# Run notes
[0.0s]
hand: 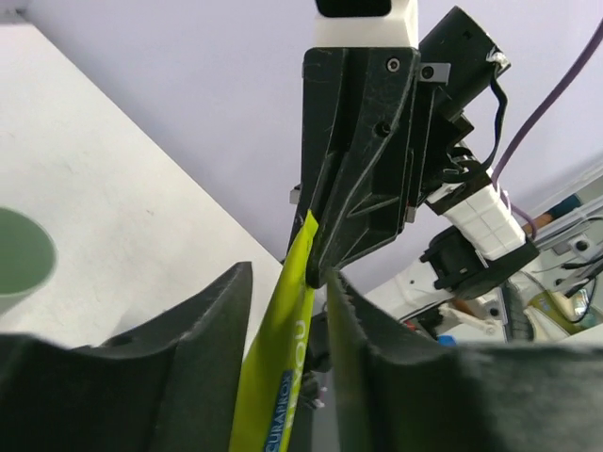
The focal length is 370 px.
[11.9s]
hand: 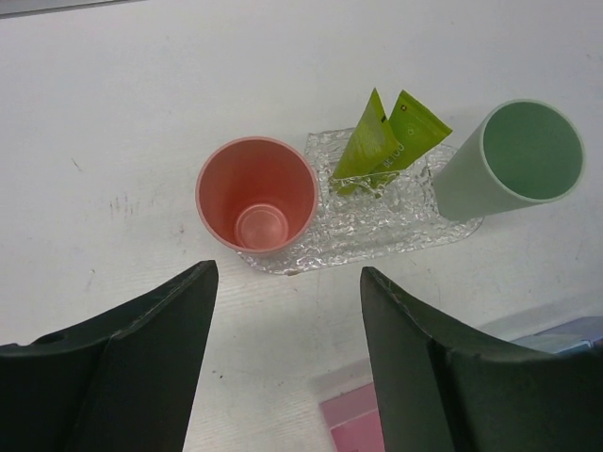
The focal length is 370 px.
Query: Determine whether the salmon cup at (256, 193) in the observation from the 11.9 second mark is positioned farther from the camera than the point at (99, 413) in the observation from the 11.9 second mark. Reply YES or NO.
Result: YES.
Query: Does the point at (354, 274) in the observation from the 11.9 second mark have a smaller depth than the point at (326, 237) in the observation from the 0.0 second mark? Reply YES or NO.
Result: NO.
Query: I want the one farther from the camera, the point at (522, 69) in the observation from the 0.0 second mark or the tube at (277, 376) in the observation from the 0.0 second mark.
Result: The point at (522, 69) in the observation from the 0.0 second mark.
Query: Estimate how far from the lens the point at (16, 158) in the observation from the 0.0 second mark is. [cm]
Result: 50.1 cm.
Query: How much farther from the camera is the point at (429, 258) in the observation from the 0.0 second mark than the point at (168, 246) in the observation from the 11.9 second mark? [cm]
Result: 16.0 cm.
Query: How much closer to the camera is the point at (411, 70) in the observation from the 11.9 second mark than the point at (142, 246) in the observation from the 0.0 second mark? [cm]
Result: 14.8 cm.
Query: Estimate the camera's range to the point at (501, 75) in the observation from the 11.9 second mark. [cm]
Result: 45.4 cm.
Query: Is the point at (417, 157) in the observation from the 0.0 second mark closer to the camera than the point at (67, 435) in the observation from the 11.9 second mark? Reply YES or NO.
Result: NO.
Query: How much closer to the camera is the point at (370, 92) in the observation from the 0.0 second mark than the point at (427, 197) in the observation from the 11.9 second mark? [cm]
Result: 22.5 cm.
